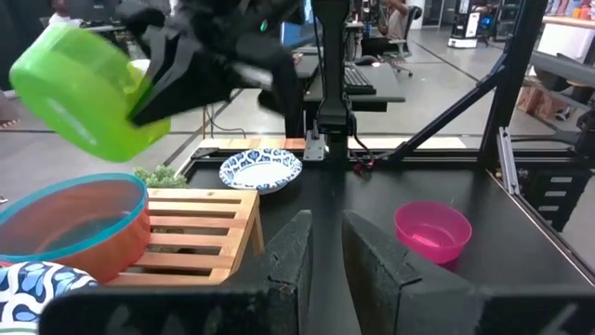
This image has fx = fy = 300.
Relative to the gripper's current aim, how far over and up or down is the red bowl at <71, 223> (centimetres)? Round it.
left by 24cm, then down by 9cm
How much does the wrist need to advance for the fingertips to be even with the red bowl at <71, 223> (centimetres)? Round it.
approx. 16cm
